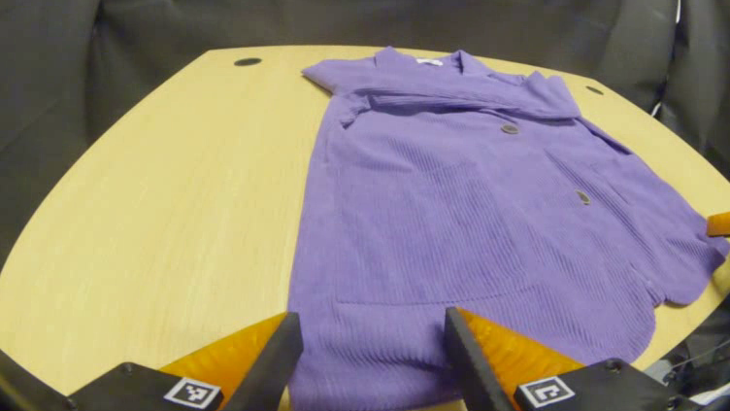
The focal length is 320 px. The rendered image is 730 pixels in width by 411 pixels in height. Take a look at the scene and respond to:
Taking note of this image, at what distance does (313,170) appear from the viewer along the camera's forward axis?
28.7cm

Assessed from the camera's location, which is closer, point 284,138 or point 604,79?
point 284,138

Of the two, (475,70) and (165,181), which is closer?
(165,181)

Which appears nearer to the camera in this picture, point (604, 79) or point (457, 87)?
point (457, 87)

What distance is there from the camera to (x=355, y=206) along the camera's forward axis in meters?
0.257

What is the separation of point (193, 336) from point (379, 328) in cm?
11.7

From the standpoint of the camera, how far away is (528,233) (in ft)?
0.773

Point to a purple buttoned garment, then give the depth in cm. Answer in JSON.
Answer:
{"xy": [470, 208], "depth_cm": 25.6}

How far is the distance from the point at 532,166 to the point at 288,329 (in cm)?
31.4

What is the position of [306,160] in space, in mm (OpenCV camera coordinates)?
(-60, -50, 306)

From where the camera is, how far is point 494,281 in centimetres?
20.1

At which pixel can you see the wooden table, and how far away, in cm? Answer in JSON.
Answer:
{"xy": [169, 208], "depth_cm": 23.9}

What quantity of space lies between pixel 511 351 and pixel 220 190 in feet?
0.856

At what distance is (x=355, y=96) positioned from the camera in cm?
39.6

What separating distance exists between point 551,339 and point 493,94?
15.50 inches

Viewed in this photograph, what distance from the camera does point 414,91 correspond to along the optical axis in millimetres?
395

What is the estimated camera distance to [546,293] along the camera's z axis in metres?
0.189

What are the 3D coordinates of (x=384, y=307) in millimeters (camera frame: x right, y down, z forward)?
(12, 72, 184)

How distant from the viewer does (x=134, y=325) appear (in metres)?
0.153
